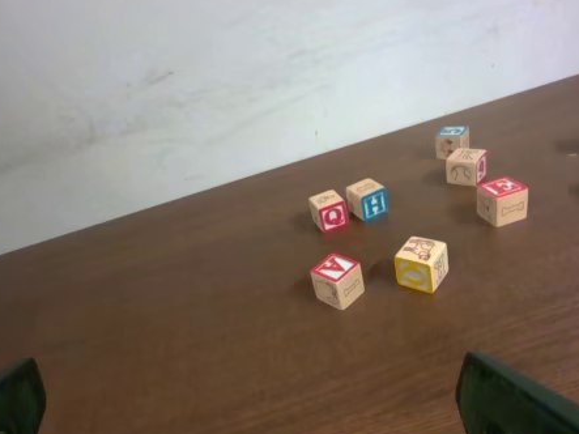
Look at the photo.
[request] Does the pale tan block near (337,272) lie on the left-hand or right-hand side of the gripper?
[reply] right
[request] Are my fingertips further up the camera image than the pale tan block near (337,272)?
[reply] no
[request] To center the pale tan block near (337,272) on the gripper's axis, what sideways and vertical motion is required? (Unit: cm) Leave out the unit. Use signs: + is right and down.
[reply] 6.8, 11.0
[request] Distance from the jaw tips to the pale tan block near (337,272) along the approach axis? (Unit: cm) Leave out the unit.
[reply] 22.1
